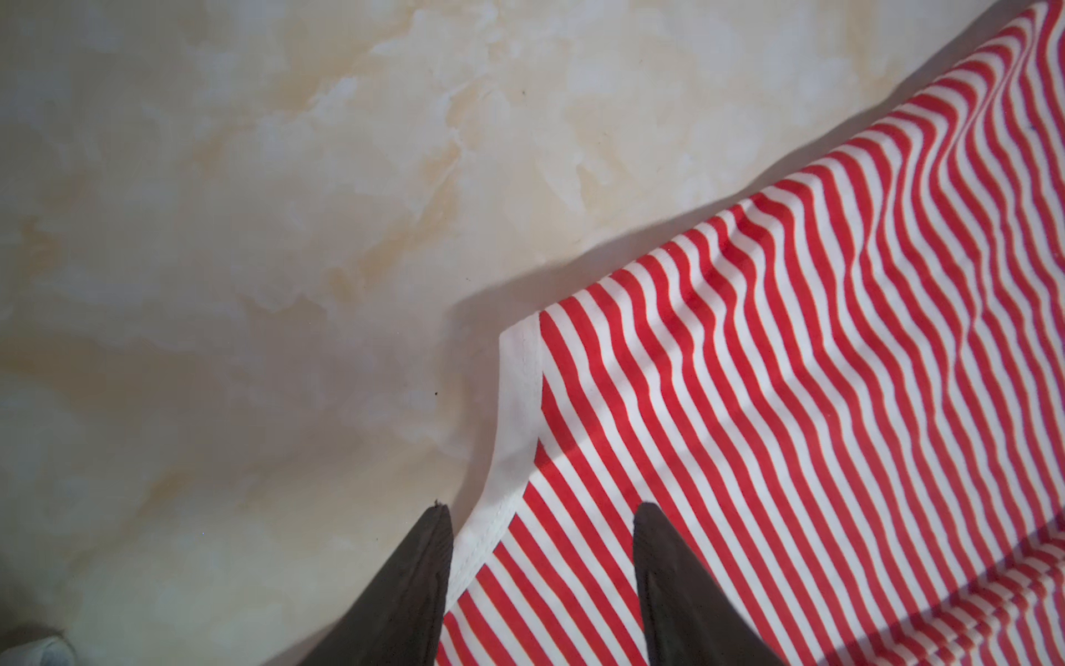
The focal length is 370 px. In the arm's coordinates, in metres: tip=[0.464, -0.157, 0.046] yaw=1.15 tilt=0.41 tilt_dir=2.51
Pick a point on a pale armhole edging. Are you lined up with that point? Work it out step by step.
Pale armhole edging: at (519, 417)
Where the gripper would land: (523, 475)
Gap right in the image ≈ -0.001 m
Gap up in the image ≈ 0.019 m
Image right, in the arm's axes = (cos(yaw), sin(yaw)) = (cos(1.15), sin(1.15)) = (0.408, 0.913)
Image up, in the arm's axes = (-sin(yaw), cos(yaw)) = (-0.913, 0.408)
Move = gap right × image right + gap up × image up = -0.001 × (0.408, 0.913) + 0.019 × (-0.913, 0.408) = (-0.018, 0.007) m
New position = tip + move = (0.464, -0.157) + (-0.018, 0.007) = (0.446, -0.150) m
Length of the move = √((-0.018)² + 0.007²) = 0.019 m
Lined up (within 0.02 m)? 0.019 < 0.02, so yes
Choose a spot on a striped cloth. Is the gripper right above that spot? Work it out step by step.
Striped cloth: at (804, 380)
Where the gripper would land: (523, 475)
Gap right in the image ≈ 0.106 m
Gap up in the image ≈ 0.027 m
Image right, in the arm's axes = (cos(yaw), sin(yaw)) = (cos(1.15), sin(1.15)) = (0.408, 0.913)
Image up, in the arm's axes = (-sin(yaw), cos(yaw)) = (-0.913, 0.408)
Move = gap right × image right + gap up × image up = 0.106 × (0.408, 0.913) + 0.027 × (-0.913, 0.408) = (0.019, 0.108) m
New position = tip + move = (0.464, -0.157) + (0.019, 0.108) = (0.483, -0.049) m
Length of the move = √(0.019² + 0.108²) = 0.110 m
Lined up (within 0.02 m)? 0.110 ≥ 0.02, so no
